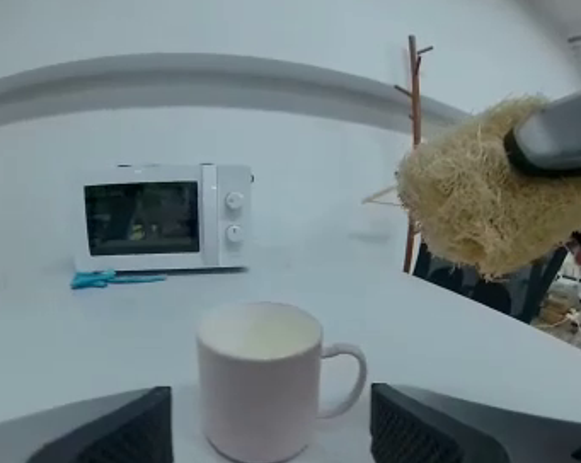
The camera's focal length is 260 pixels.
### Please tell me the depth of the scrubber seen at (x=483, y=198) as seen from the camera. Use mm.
Roughly 90 mm from the viewpoint.

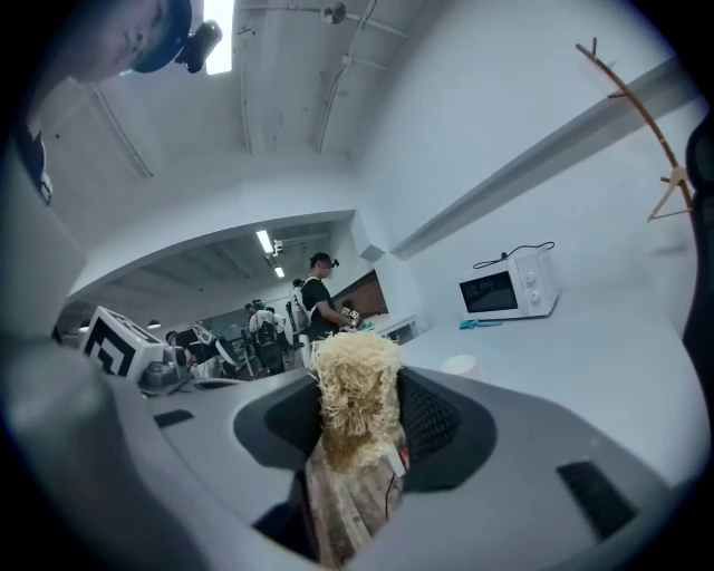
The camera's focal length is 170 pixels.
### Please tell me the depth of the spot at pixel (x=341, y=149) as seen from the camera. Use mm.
Roughly 1976 mm from the viewpoint.

